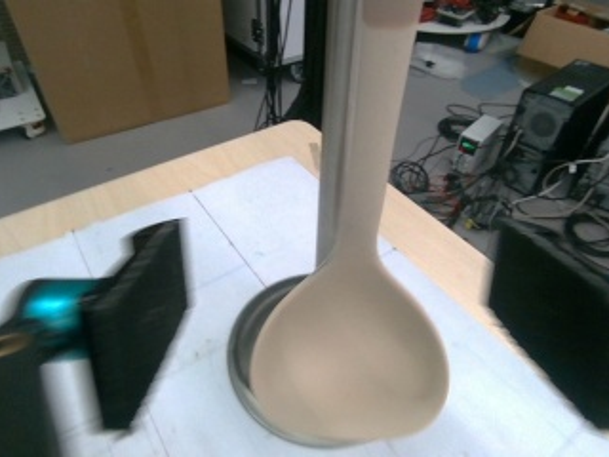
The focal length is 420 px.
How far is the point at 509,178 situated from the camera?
1521mm

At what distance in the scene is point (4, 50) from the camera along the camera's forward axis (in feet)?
5.813

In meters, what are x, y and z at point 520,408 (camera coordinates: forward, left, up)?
(0.300, -0.155, -0.130)

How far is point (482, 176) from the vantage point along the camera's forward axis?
4.997 ft

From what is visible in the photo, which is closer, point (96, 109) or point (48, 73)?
point (48, 73)

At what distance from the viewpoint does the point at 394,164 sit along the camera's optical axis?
1.644 m

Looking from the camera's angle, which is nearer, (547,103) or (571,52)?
(547,103)

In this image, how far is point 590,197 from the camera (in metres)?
1.451

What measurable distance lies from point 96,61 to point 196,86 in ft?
1.362

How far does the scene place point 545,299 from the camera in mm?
79

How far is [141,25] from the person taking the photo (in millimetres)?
1519

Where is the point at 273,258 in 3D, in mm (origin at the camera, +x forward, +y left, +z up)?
(397, 30, -28)

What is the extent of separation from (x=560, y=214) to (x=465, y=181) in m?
0.329

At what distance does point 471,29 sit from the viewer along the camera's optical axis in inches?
95.41

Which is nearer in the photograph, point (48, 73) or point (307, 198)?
point (307, 198)

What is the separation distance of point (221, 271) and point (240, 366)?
3.89 inches

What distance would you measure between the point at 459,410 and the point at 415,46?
255.0 centimetres

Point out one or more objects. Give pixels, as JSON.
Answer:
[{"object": "beige spoon", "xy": [353, 368]}]
